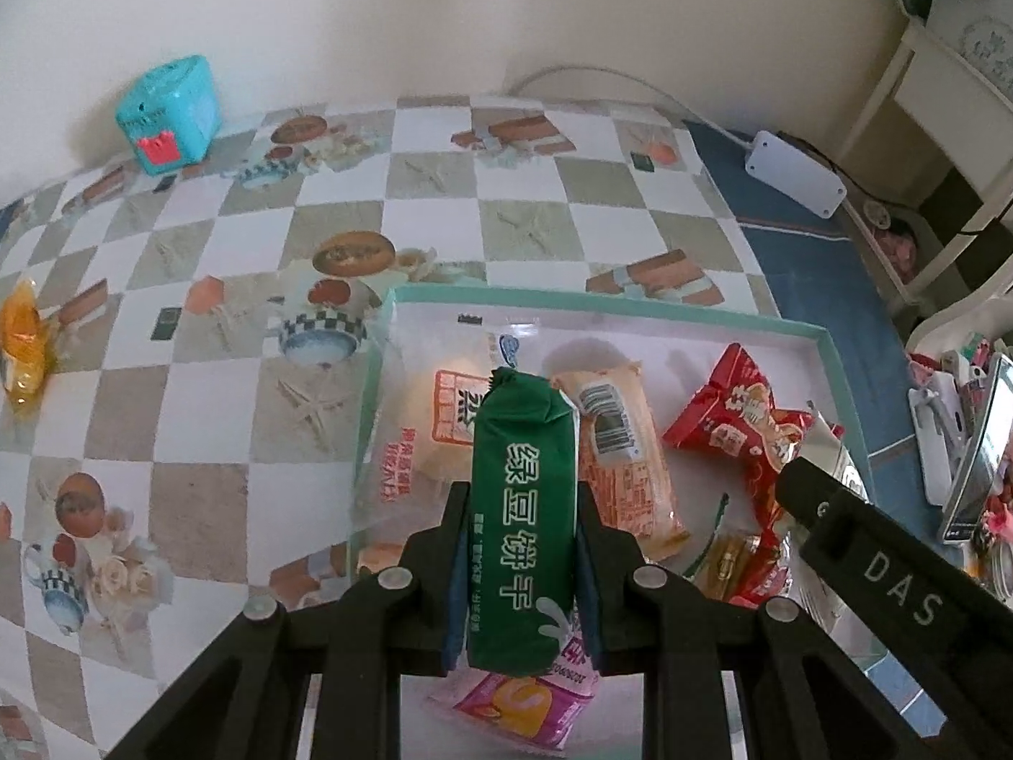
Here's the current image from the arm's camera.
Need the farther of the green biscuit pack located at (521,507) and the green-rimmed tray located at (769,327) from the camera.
The green-rimmed tray.
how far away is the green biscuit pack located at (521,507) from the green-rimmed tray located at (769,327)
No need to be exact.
0.24 m.
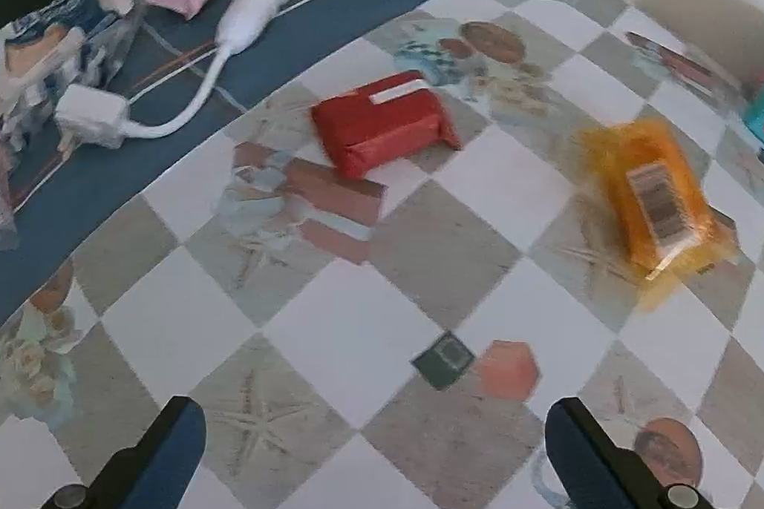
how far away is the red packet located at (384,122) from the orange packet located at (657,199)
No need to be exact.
0.15 m.
